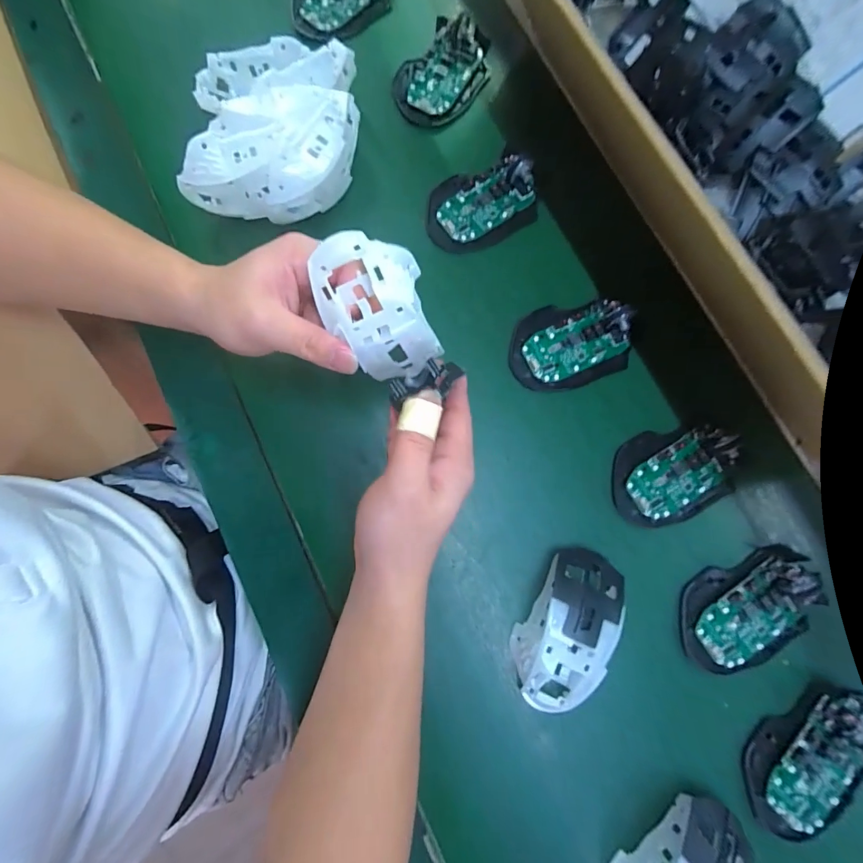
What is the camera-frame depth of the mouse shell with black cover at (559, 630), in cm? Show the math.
Edge pixels: (609, 562), (529, 705)
Actual size parallel to the image plane ≈ 12.1 cm
Apparent size = √((609 − 529)² + (705 − 562)²) = 164 px
Focal length ≈ 420 px
Depth = focal length × actual size ÷ apparent size = 420 × 12.1 ÷ 164 = 31.0 cm
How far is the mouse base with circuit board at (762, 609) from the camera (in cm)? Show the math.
Edge pixels: (680, 637), (822, 582)
Actual size parallel to the image plane ≈ 11.8 cm
Apparent size = √((822 − 680)² + (637 − 582)²) = 152 px
Depth = focal length × actual size ÷ apparent size = 420 × 11.8 ÷ 152 = 32.6 cm
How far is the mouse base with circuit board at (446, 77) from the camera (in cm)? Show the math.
Edge pixels: (477, 26), (406, 120)
Actual size parallel to the image plane ≈ 11.5 cm
Apparent size = √((477 − 406)² + (120 − 26)²) = 118 px
Depth = focal length × actual size ÷ apparent size = 420 × 11.5 ÷ 118 = 40.9 cm
